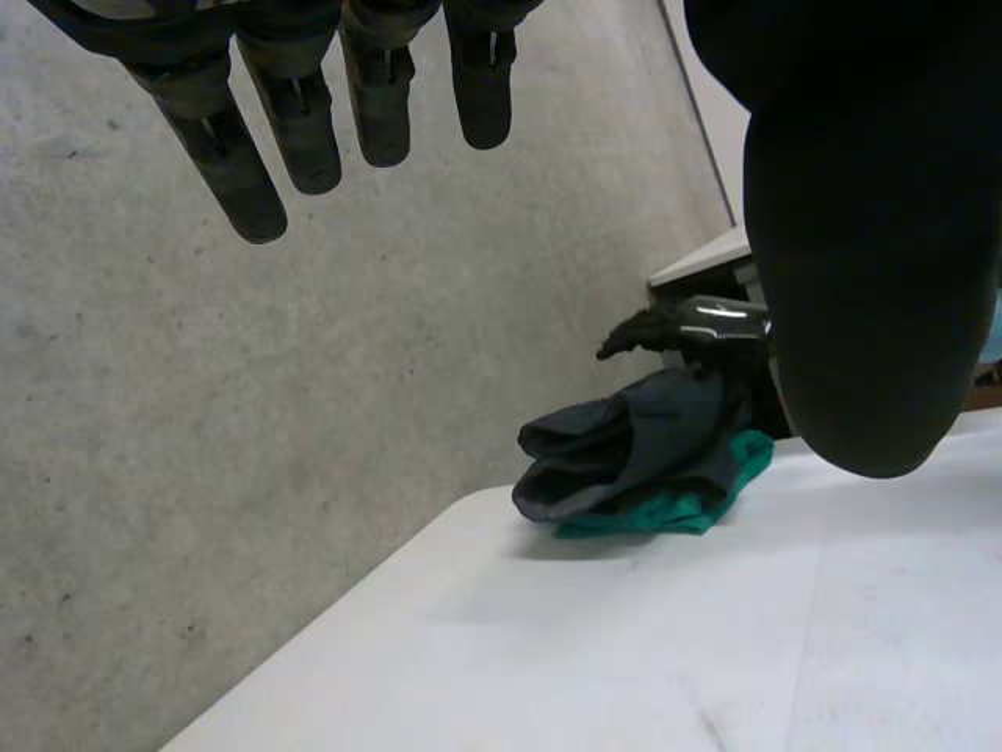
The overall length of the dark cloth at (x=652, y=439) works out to 208 mm.
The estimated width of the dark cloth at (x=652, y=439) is 106 mm.
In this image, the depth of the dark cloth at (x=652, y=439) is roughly 536 mm.
